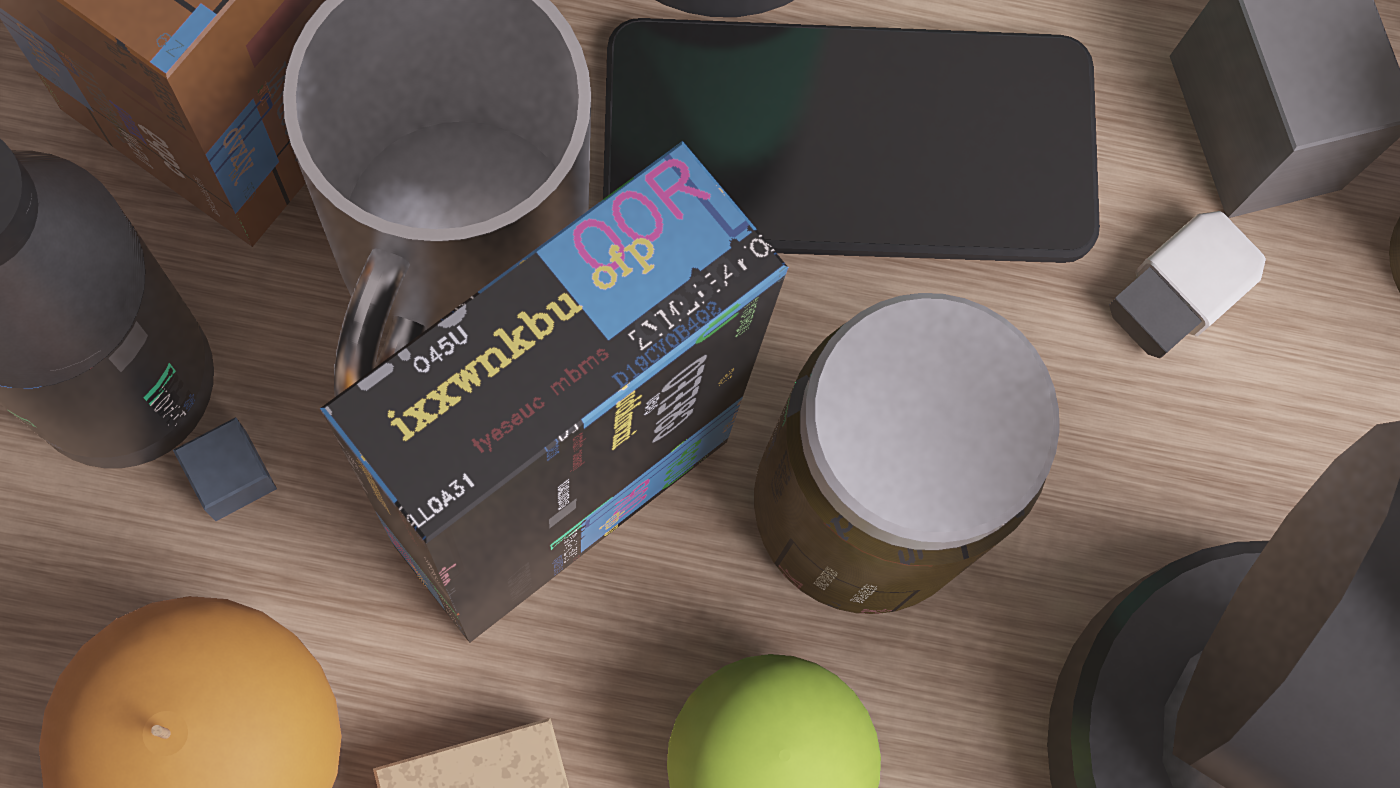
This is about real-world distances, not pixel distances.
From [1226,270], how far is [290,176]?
0.901 ft

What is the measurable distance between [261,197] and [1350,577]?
321 mm

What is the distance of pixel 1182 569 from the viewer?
53.4cm

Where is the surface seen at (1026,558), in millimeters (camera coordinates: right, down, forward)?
(95, 48, 567)

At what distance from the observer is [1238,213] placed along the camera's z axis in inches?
23.34

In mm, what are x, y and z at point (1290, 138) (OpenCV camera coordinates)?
(163, -71, 541)

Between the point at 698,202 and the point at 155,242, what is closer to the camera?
the point at 698,202

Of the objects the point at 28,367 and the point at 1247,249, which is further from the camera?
the point at 1247,249

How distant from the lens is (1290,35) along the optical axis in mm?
548

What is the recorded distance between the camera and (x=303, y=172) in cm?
47.6

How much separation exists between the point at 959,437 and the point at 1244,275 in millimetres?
161

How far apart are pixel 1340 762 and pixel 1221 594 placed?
6.11 inches

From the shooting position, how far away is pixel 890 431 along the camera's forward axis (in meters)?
0.455

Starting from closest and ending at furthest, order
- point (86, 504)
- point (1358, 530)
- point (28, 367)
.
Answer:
point (1358, 530) → point (28, 367) → point (86, 504)

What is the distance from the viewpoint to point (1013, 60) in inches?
23.45

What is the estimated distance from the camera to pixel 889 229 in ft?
1.902

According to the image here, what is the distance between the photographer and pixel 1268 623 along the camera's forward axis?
0.411 meters
